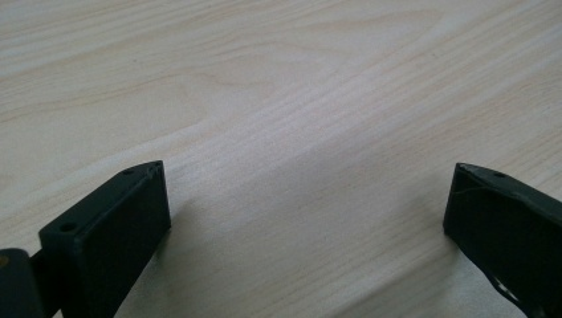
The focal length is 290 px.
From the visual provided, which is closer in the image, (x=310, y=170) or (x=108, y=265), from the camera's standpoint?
(x=108, y=265)

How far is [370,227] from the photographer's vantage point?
10.2 cm

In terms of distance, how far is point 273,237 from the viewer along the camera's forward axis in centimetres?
10.1

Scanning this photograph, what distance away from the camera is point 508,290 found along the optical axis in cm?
7.0

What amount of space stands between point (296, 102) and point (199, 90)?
0.141 feet

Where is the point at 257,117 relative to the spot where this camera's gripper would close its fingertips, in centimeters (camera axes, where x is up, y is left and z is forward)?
(2.5, 1.9, 0.7)

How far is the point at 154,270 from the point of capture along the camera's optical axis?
97 millimetres

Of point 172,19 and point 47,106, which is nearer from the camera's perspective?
point 47,106

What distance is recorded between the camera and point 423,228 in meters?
0.102

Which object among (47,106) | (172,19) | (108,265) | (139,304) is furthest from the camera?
(172,19)

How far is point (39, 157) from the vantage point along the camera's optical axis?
0.113 metres

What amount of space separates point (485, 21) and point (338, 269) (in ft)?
0.468

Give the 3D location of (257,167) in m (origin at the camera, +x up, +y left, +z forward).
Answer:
(-0.003, 0.009, 0.111)

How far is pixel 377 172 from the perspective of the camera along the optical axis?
11.0cm

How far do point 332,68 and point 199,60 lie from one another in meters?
0.061

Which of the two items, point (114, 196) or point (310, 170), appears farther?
point (310, 170)

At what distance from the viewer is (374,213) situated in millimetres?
104

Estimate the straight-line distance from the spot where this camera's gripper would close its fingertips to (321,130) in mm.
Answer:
21

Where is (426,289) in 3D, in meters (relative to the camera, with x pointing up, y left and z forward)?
(-0.043, -0.048, 0.094)

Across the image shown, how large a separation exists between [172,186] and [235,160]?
0.99 inches

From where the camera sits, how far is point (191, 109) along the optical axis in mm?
122

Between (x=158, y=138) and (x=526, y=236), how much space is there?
120 millimetres

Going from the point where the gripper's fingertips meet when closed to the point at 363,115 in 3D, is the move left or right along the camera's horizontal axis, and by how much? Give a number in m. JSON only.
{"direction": "right", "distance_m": 0.025}

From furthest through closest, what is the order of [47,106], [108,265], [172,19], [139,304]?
[172,19] > [47,106] > [139,304] > [108,265]

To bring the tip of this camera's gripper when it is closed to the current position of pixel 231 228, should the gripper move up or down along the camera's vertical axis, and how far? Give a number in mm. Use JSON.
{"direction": "down", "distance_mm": 17}

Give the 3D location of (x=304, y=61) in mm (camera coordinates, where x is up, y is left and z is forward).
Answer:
(45, -11, 133)

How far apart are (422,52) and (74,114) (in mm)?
158
